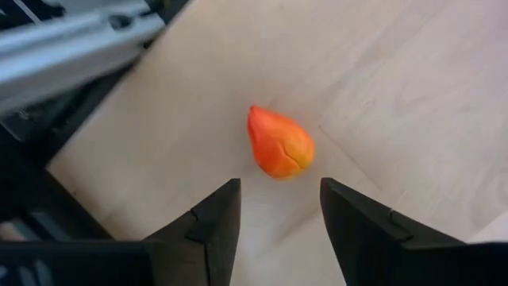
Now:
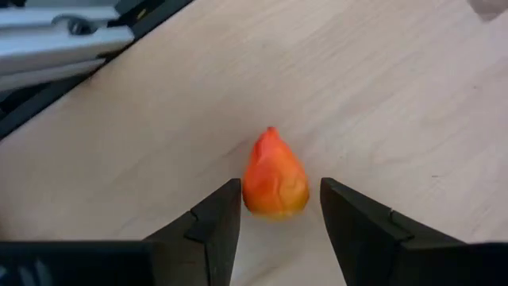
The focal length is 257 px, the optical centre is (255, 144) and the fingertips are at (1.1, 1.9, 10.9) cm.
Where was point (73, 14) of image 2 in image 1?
[113, 12]
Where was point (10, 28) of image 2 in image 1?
[66, 34]
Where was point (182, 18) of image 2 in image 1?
out of view
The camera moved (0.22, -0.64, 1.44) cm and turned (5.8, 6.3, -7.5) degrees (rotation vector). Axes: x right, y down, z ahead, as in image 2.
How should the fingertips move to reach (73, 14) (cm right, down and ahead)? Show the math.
Same point in image 1: (113, 12)
Lens distortion: small
With the camera's turn undone = (113, 12) rotated by (-5.8, -6.3, 7.5) degrees = (100, 17)
Disparity in x = 100 - 73 = 27 px
Pixels from centre = 100 - 255 = -155 px
Depth = (focal length × move right - pixels from centre × move ahead) / disparity = (257 × 0.22 - (-155) × 1.44) / 27 = (56.54 - (-223.2)) / 27 = 279.74 / 27 = 10.4 cm
Right of the camera = (x - centre x) × depth / focal length = (73 - 255) × 10.4 / 257 = -7.4 cm
Down from the camera = (y - centre y) × depth / focal length = (14 - 144) × 10.4 / 257 = -5.3 cm
From the fingertips = (right, down, depth) - fingertips = (-7.4, -5.3, 10.4) - (1.1, 1.9, 10.9) = (-8.5, -7.2, -0.5) cm
Between the fingers? no
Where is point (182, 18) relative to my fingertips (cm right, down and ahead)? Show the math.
Same point in image 1: out of view, so can't triangulate
Depth ≈ 11.7 cm
Right of the camera = (x - centre x) × depth / focal length = (182 - 255) × 11.7 / 257 = -3.3 cm
Down from the camera = (y - centre y) × depth / focal length = (18 - 144) × 11.7 / 257 = -5.7 cm
From the fingertips = (right, down, depth) - fingertips = (-3.3, -5.7, 11.7) - (1.1, 1.9, 10.9) = (-4.4, -7.6, 0.8) cm
Between the fingers? no
